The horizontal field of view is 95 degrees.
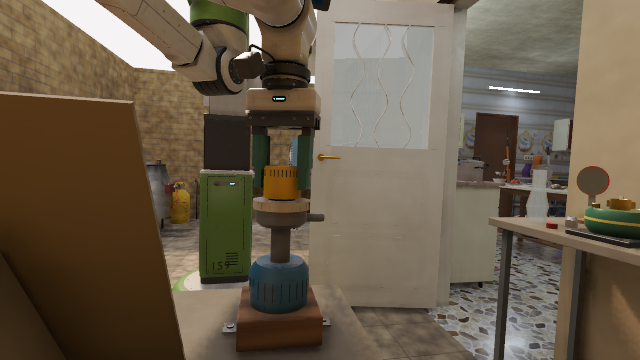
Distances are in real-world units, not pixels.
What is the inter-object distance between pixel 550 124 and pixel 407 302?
6.098 meters

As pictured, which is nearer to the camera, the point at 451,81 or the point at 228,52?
the point at 228,52

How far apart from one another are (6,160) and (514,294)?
2917 mm

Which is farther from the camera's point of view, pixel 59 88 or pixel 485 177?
pixel 485 177

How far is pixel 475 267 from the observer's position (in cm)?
237.5

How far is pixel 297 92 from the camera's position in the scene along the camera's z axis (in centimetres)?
38.1

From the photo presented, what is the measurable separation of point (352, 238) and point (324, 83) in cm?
104.5

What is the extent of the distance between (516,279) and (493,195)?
910 mm

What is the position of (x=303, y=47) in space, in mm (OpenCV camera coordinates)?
(-22, -176, 392)

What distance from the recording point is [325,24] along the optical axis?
6.259 ft

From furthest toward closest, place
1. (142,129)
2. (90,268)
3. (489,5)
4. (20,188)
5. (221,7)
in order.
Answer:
1. (142,129)
2. (489,5)
3. (221,7)
4. (90,268)
5. (20,188)

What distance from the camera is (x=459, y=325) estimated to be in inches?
72.54

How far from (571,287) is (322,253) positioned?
129.1 cm

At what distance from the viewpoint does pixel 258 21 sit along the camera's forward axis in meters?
0.373

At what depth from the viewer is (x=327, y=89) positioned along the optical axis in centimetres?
193.1

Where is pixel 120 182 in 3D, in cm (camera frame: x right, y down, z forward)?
(-10.7, 0.1, 15.9)

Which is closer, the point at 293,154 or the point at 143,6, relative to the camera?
the point at 143,6

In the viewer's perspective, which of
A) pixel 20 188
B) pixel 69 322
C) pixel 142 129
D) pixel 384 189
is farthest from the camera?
pixel 142 129

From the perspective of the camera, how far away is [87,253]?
181 millimetres

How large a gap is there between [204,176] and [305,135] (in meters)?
0.818

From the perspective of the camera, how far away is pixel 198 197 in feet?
15.851

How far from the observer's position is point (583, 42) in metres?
1.052

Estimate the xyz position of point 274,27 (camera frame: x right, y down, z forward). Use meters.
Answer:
(-0.057, -0.191, 0.369)
